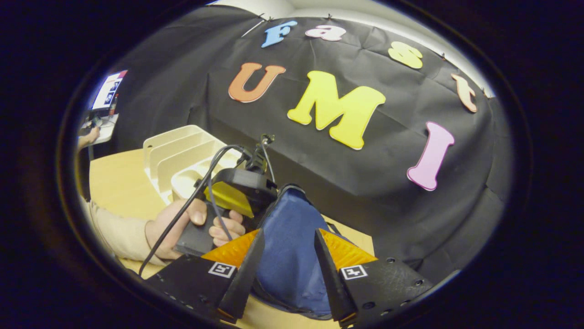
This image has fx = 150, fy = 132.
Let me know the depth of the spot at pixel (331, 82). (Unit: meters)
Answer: 0.506
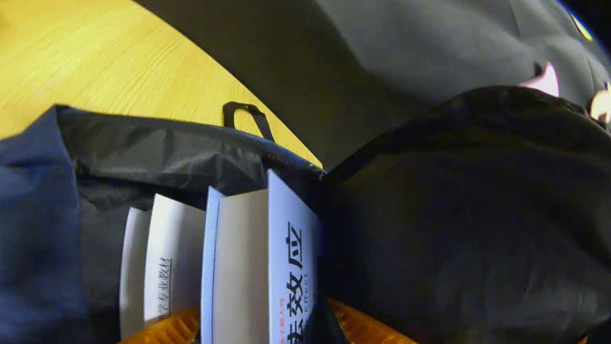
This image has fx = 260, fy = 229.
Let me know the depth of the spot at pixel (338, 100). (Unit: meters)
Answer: 0.396
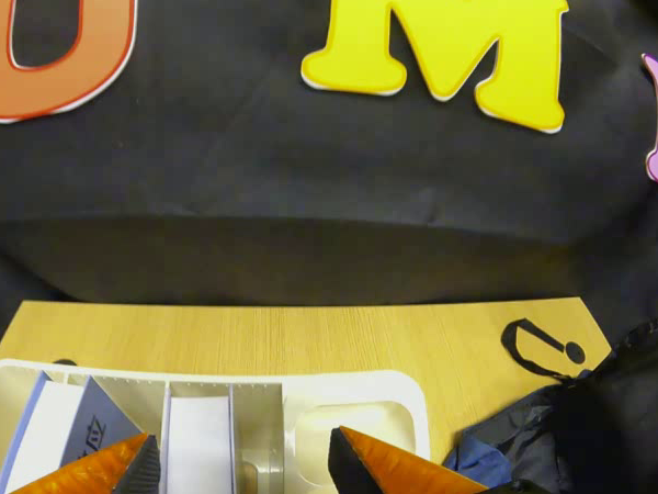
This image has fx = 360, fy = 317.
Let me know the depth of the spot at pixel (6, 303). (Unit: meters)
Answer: 0.404
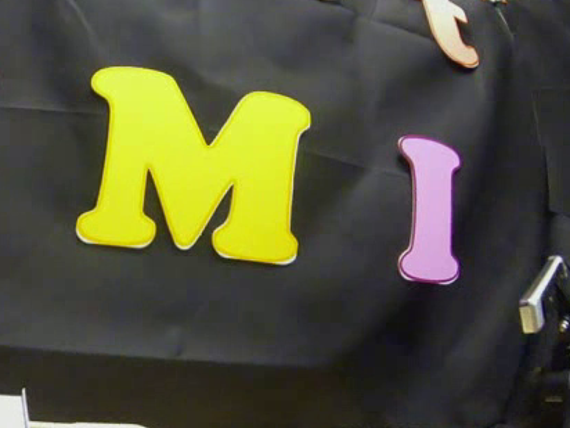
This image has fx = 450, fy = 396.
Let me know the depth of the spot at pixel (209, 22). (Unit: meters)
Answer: 0.667
